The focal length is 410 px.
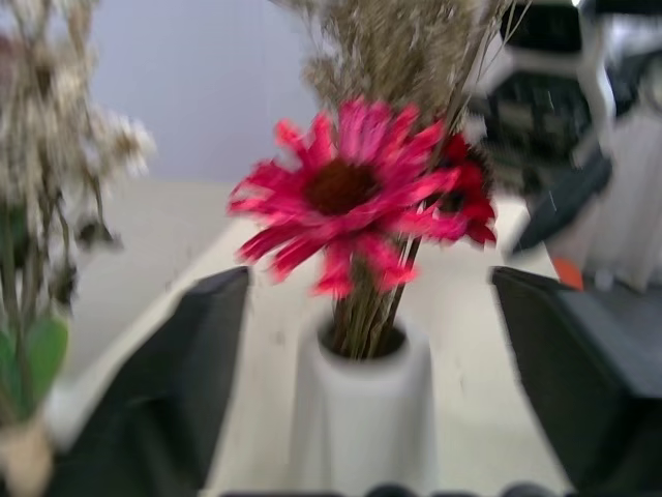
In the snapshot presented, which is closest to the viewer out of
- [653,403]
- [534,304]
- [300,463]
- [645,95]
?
[653,403]

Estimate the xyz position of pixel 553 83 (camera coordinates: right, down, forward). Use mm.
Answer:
(98, -73, 177)

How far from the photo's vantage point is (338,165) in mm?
100

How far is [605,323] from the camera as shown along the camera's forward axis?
2.74 inches

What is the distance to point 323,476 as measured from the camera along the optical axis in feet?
0.46

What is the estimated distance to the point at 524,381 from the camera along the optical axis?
8.5 cm

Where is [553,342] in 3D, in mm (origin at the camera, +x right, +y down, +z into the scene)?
(41, 17, 74)

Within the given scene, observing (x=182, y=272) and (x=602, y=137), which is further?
(x=182, y=272)

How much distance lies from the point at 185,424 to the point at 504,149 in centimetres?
18.5

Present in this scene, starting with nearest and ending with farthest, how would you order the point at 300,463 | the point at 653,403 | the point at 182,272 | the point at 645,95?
the point at 653,403 < the point at 300,463 < the point at 645,95 < the point at 182,272

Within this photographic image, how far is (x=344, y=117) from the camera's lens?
4.10 inches

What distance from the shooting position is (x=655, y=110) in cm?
20.6

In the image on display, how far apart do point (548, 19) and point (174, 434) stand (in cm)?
18.9

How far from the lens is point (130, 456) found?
0.190 ft

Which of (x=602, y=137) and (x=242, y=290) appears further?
(x=602, y=137)

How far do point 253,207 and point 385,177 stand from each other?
0.03 metres

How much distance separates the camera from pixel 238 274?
0.334 feet

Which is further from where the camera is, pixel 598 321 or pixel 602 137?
pixel 602 137

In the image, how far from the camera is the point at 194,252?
19.89 inches

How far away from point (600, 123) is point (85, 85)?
0.644 feet

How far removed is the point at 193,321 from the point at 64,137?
0.08m

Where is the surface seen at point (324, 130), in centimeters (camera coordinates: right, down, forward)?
(-0.2, -3.1, 10.6)
